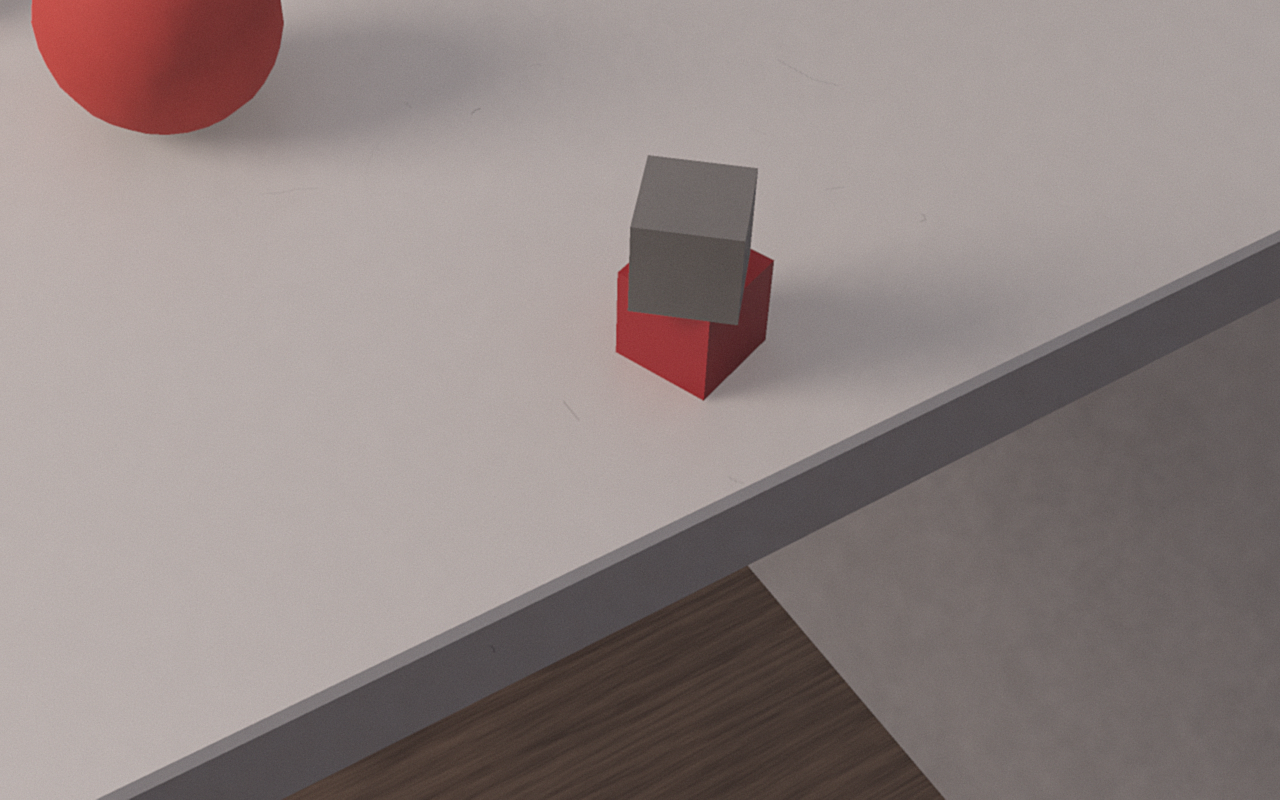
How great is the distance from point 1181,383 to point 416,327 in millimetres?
542

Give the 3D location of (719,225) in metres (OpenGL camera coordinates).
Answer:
(0.017, 0.038, -0.388)

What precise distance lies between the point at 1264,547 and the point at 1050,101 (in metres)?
0.435

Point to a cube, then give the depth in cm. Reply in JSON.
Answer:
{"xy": [691, 239], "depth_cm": 38.7}

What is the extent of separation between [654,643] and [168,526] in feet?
3.220

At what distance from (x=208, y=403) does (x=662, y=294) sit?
112mm

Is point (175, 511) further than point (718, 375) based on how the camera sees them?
No

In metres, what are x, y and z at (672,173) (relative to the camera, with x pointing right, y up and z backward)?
(0.007, 0.051, -0.400)

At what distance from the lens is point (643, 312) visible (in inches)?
15.96

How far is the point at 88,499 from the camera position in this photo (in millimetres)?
398

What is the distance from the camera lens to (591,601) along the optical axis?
0.396 meters

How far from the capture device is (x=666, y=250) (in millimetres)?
390

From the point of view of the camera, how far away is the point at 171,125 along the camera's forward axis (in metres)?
0.468

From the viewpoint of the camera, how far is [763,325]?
433 millimetres

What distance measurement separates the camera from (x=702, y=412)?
0.421 meters

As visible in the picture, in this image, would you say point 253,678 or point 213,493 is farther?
point 213,493

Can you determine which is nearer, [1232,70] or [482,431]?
[482,431]

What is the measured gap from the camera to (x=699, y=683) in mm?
1330
